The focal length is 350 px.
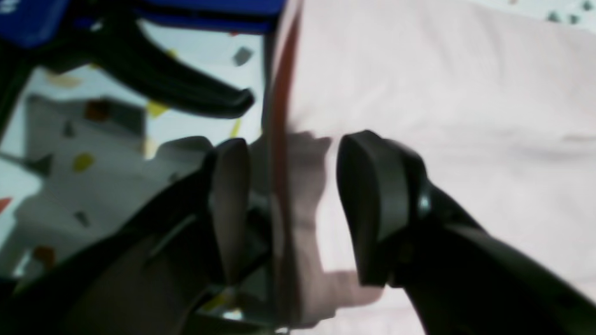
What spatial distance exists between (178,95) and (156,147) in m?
0.024

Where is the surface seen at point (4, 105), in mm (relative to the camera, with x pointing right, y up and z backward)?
(-114, 24, -139)

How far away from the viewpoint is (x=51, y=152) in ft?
0.470

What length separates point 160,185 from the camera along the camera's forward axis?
5.83 inches

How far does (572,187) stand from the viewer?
17.2 cm

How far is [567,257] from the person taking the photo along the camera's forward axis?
16.7 centimetres

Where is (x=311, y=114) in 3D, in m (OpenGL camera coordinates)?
(0.006, 0.023, -0.151)

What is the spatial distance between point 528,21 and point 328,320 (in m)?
0.185

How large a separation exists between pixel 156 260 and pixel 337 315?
0.101 m

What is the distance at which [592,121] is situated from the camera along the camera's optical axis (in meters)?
0.180

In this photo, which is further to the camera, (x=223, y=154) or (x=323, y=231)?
(x=323, y=231)

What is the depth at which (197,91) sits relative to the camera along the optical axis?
0.150 meters

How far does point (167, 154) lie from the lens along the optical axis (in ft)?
0.493

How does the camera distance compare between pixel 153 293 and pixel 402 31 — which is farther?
pixel 402 31

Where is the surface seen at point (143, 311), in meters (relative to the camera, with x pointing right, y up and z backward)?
(-0.030, -0.029, -0.068)

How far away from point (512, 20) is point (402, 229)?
0.163 metres

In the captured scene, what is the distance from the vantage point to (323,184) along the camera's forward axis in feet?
0.497

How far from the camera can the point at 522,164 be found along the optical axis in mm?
171

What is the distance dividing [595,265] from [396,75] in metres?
0.142

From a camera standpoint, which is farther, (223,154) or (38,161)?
(38,161)

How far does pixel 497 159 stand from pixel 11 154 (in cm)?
21.6
